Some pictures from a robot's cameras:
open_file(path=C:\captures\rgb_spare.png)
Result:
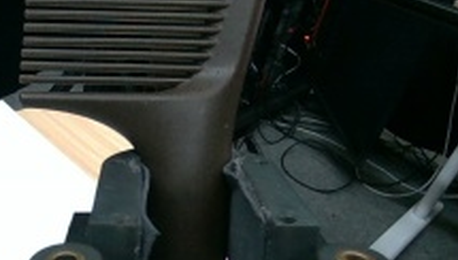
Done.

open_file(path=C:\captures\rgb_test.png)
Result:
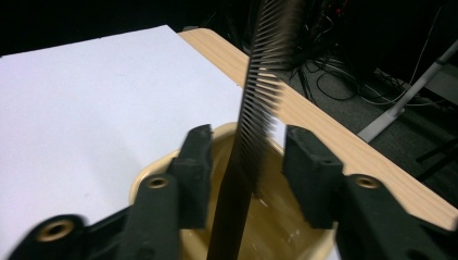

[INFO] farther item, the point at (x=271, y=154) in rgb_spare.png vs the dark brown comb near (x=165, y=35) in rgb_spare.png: The point at (x=271, y=154) in rgb_spare.png.
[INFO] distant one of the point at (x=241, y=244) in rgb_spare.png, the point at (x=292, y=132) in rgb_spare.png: The point at (x=292, y=132) in rgb_spare.png.
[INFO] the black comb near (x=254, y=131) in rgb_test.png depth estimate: 9 centimeters.
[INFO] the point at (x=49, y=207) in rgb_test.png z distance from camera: 20 centimeters.
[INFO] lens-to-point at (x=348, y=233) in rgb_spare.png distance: 150 centimeters.
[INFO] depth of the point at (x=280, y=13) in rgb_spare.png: 182 centimeters.
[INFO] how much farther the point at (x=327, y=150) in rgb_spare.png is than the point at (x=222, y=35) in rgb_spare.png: 179 centimeters.
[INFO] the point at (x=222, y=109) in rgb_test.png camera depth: 31 centimeters.
